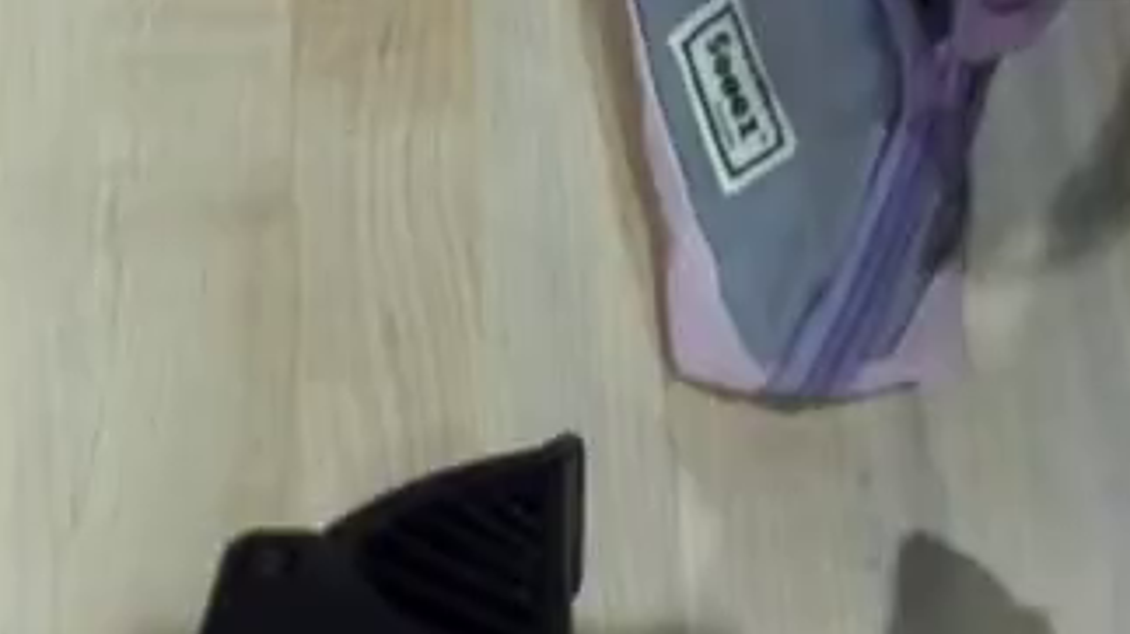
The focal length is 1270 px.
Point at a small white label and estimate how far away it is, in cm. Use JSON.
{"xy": [718, 57], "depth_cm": 27.9}
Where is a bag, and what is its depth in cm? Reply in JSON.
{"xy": [834, 8], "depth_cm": 25.1}
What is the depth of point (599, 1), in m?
0.338
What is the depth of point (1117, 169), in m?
0.347
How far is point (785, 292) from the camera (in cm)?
27.5
